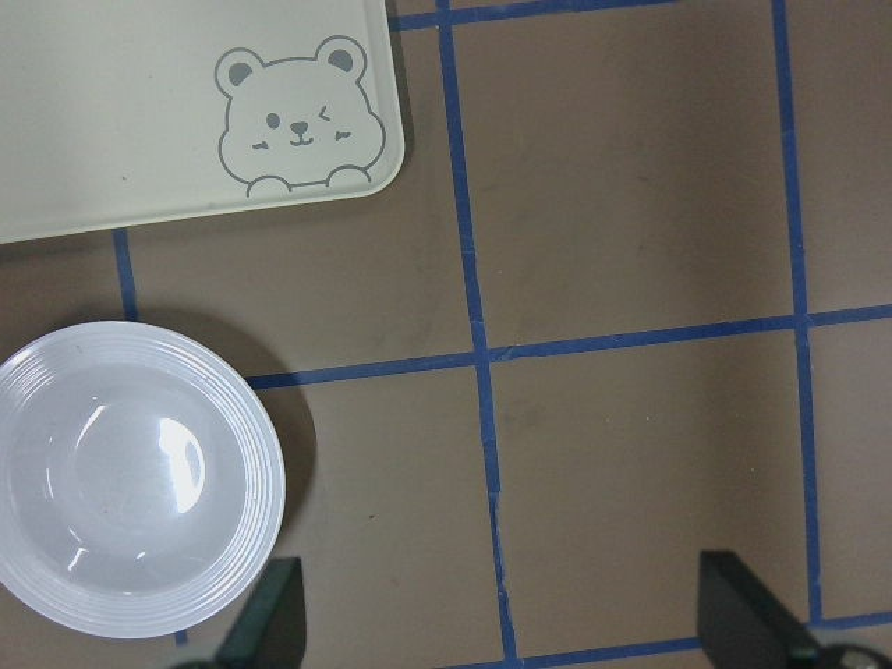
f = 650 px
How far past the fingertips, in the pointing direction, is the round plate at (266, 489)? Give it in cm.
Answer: 28.2
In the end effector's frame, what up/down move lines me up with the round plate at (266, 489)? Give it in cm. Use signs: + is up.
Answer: -8.2
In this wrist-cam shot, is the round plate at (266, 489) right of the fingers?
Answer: no
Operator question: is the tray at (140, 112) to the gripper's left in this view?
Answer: yes
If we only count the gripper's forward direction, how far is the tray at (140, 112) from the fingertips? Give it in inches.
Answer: 12.0
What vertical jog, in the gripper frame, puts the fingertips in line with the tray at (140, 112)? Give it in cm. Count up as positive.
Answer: 17.8
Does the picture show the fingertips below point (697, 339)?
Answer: yes
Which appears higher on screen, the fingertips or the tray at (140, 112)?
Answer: the tray at (140, 112)
